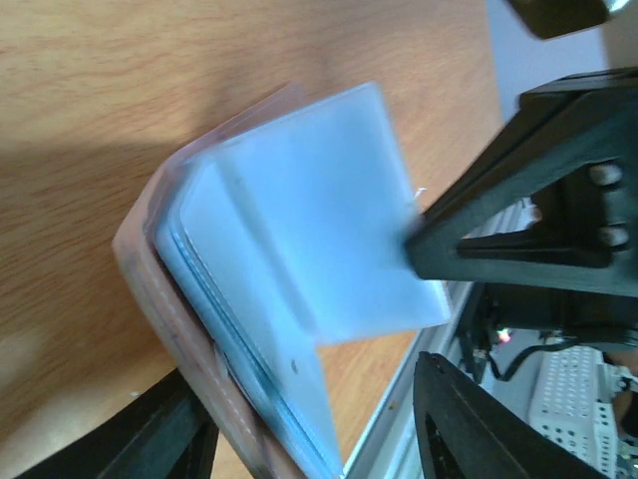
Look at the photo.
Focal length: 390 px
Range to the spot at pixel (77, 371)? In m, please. 0.10
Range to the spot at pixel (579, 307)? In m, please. 0.35
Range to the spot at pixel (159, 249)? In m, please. 0.07
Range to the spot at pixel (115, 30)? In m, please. 0.12
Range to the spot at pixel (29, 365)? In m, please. 0.09
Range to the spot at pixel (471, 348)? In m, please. 0.35
